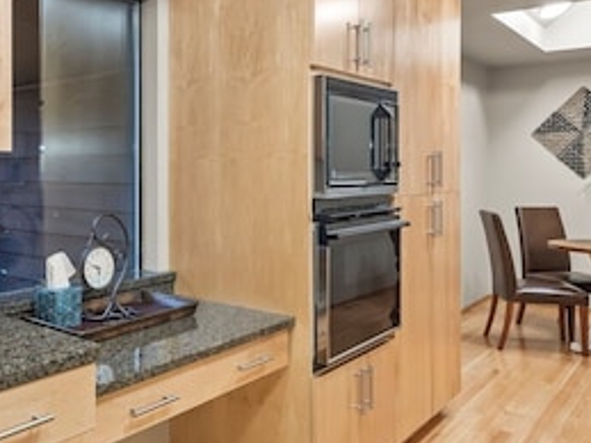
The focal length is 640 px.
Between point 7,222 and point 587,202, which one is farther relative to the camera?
point 587,202

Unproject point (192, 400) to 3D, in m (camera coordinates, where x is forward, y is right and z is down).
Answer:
(2.05, -0.33, 0.55)

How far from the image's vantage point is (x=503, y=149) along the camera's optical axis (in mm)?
6739

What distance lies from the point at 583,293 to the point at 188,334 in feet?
11.9

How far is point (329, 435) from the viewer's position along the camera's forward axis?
2572 mm

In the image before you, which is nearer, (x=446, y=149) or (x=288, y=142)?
(x=288, y=142)

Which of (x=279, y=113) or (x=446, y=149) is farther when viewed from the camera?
(x=446, y=149)

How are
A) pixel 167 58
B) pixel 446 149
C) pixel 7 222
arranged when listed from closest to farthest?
pixel 7 222 → pixel 167 58 → pixel 446 149

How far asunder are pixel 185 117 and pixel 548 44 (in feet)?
14.1

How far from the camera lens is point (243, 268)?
99.7 inches

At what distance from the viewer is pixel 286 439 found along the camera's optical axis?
2.52 meters

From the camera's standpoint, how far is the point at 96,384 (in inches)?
66.5

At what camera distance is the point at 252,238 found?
249 cm

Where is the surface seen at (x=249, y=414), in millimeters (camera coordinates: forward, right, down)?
(2604, -200, 730)

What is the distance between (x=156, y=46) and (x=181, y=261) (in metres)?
0.91

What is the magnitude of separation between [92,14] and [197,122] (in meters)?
0.63

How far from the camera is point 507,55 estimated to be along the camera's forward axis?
6093 millimetres

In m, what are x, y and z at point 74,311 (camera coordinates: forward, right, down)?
(1.97, -0.70, 0.28)

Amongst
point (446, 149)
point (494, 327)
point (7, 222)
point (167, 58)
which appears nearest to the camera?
point (7, 222)

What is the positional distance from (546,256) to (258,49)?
13.7ft

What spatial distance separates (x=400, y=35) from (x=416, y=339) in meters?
1.40

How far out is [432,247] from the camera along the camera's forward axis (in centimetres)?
340

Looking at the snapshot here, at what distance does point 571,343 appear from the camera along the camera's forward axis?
5321 mm
